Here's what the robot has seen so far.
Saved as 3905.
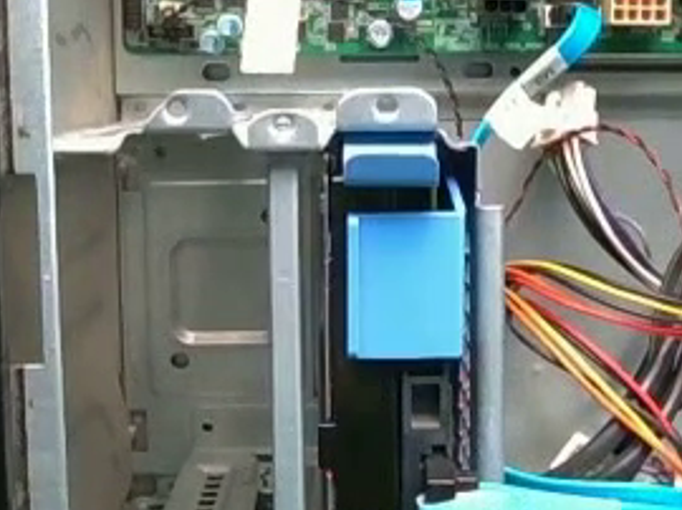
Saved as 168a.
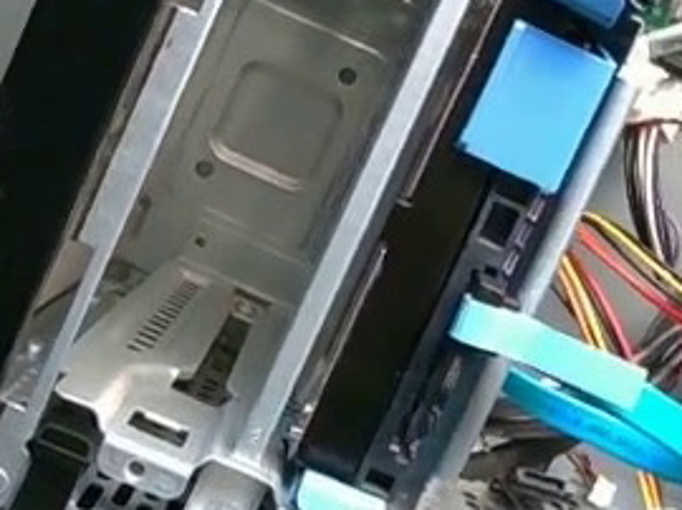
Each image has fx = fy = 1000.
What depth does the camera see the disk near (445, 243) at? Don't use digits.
Seven inches
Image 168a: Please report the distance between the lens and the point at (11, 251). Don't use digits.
Seven inches
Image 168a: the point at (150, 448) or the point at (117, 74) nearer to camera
The point at (117, 74)
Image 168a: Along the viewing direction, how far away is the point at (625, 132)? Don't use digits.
Twelve inches
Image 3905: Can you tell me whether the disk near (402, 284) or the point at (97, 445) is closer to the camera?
The disk near (402, 284)
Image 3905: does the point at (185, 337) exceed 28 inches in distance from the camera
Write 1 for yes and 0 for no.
0
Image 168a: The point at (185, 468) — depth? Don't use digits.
Eight inches
